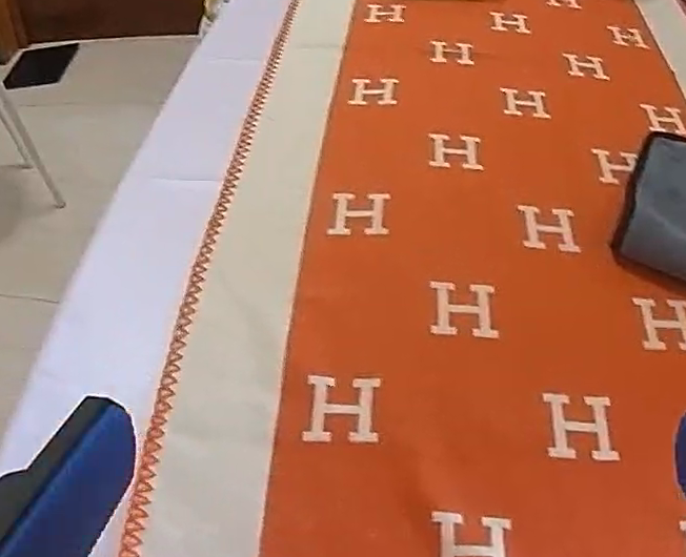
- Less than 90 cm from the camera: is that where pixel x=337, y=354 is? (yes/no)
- yes
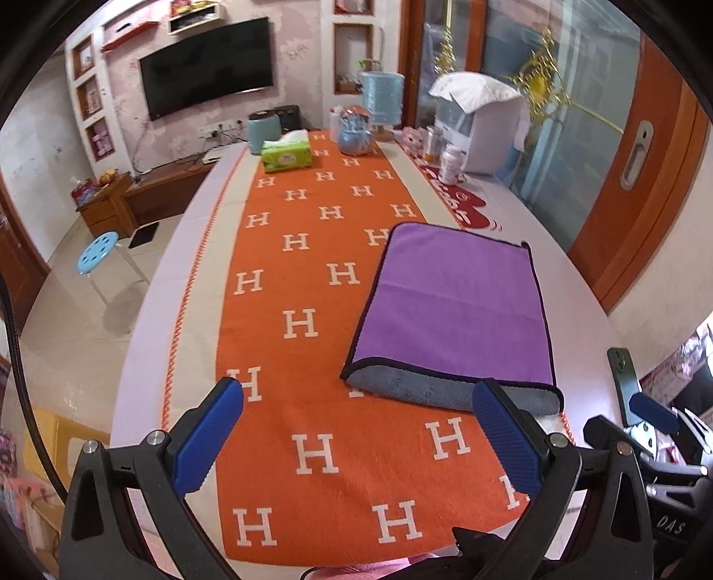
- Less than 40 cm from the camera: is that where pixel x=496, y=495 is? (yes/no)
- yes
